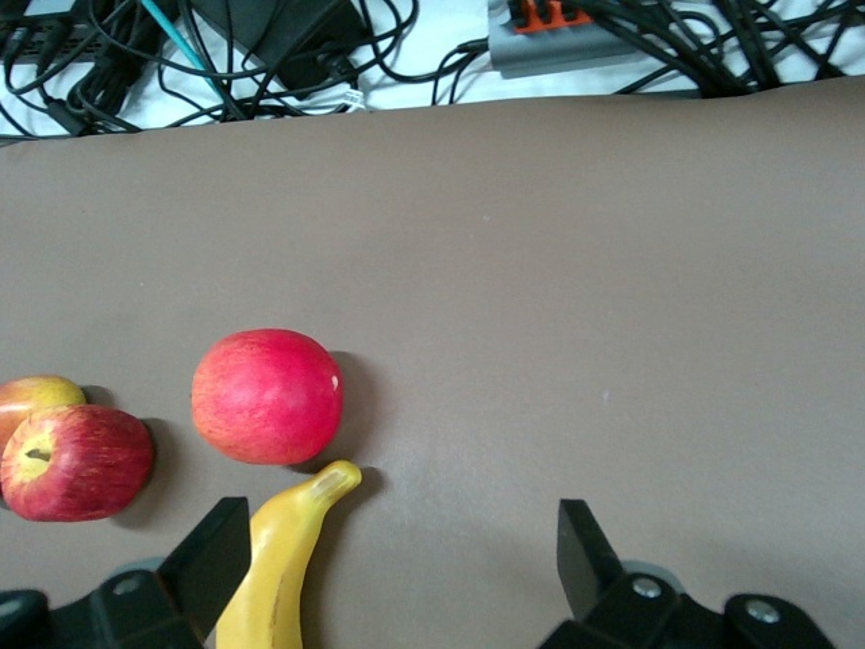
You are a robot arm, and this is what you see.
(1) After a 5.1 centimetres push forward along its pointing axis, is the end effector still shy of the slim yellow banana @ (260,618)?
A) No
B) Yes
Solution: B) Yes
(2) Along the approach vector, what's the offset from the TCP to the plain red round fruit @ (265,384)?
A) 9.0 centimetres
B) 4.5 centimetres
C) 18.1 centimetres
D) 2.2 centimetres
Solution: A) 9.0 centimetres
(3) How far should I advance the hand so its fingertips are level with the small red-yellow apple @ (76,463)?
A) 34.9 centimetres
B) 11.9 centimetres
C) 59.6 centimetres
D) 20.4 centimetres
Solution: B) 11.9 centimetres
(4) how do i move the hand so it points straight at the plain red round fruit @ (265,384), left/right and up/down
A) 7.2 centimetres left; 2.8 centimetres down
B) 7.2 centimetres left; 2.8 centimetres up
C) 7.2 centimetres right; 2.8 centimetres down
D) 7.2 centimetres right; 2.8 centimetres up
Solution: B) 7.2 centimetres left; 2.8 centimetres up
(5) Q: lateral offset of the slim yellow banana @ (260,618) from the end effector's fingertips.
A) 7.4 centimetres left
B) 7.4 centimetres right
Solution: A) 7.4 centimetres left
